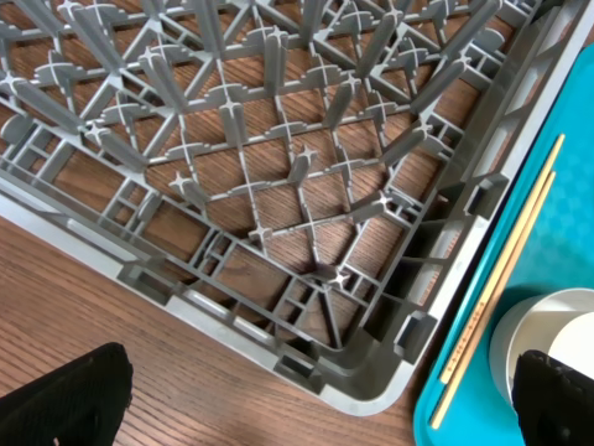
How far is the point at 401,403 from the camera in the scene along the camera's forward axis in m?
0.319

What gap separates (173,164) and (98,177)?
57 mm

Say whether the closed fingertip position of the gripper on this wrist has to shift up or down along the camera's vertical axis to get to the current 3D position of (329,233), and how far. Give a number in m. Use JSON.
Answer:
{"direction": "up", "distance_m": 0.026}

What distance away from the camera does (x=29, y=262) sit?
30.9 cm

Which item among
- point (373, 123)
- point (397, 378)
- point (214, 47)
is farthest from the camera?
point (373, 123)

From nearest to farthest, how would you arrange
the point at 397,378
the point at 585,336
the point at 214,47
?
the point at 397,378 → the point at 585,336 → the point at 214,47

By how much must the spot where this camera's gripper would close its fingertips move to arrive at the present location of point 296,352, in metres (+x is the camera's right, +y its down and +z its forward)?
(-0.006, 0.047, 0.157)

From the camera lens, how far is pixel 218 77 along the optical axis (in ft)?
1.059

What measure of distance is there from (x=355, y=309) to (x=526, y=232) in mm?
161

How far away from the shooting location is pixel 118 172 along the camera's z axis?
314mm

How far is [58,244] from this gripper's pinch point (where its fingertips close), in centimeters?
17.3

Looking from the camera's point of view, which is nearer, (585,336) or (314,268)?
(585,336)

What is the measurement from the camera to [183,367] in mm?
311

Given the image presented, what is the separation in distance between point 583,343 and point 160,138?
1.059ft

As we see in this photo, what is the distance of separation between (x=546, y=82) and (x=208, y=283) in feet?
0.862

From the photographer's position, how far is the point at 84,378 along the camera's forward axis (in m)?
0.081

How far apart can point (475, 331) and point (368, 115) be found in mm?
196

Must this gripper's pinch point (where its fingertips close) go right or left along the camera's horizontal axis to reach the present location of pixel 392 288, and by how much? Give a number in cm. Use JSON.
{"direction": "right", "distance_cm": 6.8}

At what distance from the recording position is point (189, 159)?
299mm

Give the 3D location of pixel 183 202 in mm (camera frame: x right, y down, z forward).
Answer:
(-85, -15, 310)

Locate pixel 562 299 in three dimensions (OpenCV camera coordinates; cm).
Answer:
(19.5, 5.6, 28.1)

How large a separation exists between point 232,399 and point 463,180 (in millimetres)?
239

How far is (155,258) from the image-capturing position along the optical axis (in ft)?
0.941

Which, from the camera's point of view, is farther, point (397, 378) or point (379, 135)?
point (379, 135)

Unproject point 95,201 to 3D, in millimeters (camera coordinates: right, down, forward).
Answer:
(-151, -16, 312)

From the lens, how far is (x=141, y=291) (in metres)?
0.216

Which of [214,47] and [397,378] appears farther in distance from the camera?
[214,47]
